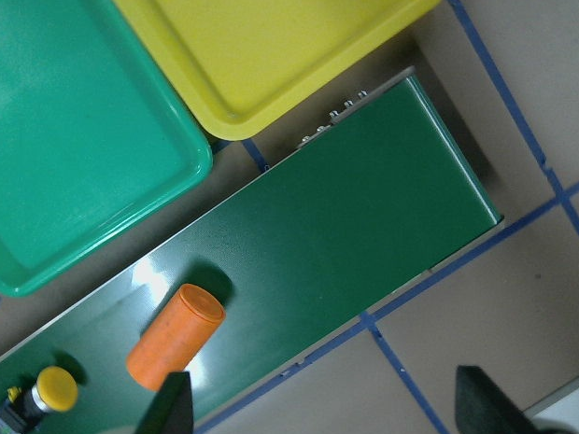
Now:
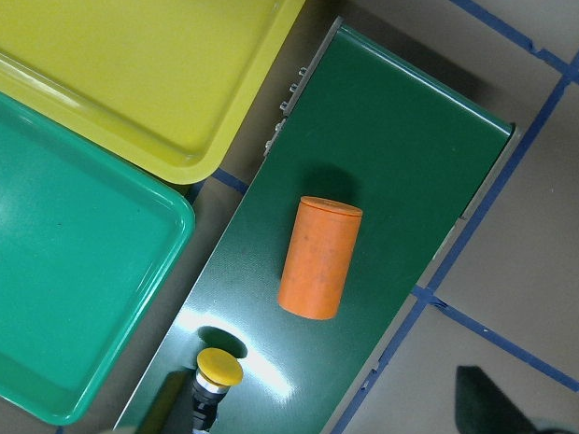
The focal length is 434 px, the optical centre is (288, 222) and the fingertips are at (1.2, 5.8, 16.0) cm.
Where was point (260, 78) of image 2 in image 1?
[322, 81]
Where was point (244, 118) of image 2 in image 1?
[294, 106]
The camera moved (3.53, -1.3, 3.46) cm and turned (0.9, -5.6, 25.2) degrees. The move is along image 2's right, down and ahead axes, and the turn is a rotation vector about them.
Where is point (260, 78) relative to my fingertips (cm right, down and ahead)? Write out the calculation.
In image 1: (322, 81)
Lens distortion: small
With the camera's turn undone = (322, 81) rotated by (-0.9, 5.6, -25.2) degrees = (301, 77)
Parallax in x = 301 - 260 = 41 px
Pixels from centre = 301 - 288 = 13 px
Depth = (focal length · move right - pixels from centre · move ahead) / parallax = (434 · 3.53 - 13 · 3.46) / 41 = (1532.02 - 44.98) / 41 = 1487.04 / 41 = 36.3 cm
Right of the camera = (x - centre x) · depth / focal length = (260 - 288) · 36.3 / 434 = -2.3 cm
Down from the camera = (y - centre y) · depth / focal length = (78 - 222) · 36.3 / 434 = -12.0 cm
Offset = (right, down, depth) - fingertips = (-2.3, -12.0, 36.3) - (1.2, 5.8, 16.0) = (-3.5, -17.8, 20.3) cm
Between the fingers? no
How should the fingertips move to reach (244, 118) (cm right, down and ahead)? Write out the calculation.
In image 1: (294, 106)
Lens distortion: small
With the camera's turn undone = (294, 106) rotated by (-0.9, 5.6, -25.2) degrees = (287, 112)
Parallax in x = 287 - 244 = 43 px
Pixels from centre = 287 - 288 = -1 px
Depth = (focal length · move right - pixels from centre · move ahead) / parallax = (434 · 3.53 - (-1) · 3.46) / 43 = (1532.02 - (-3.46)) / 43 = 1535.48 / 43 = 35.7 cm
Right of the camera = (x - centre x) · depth / focal length = (244 - 288) · 35.7 / 434 = -3.6 cm
Down from the camera = (y - centre y) · depth / focal length = (118 - 222) · 35.7 / 434 = -8.6 cm
Offset = (right, down, depth) - fingertips = (-3.6, -8.6, 35.7) - (1.2, 5.8, 16.0) = (-4.8, -14.4, 19.7) cm
Between the fingers? no
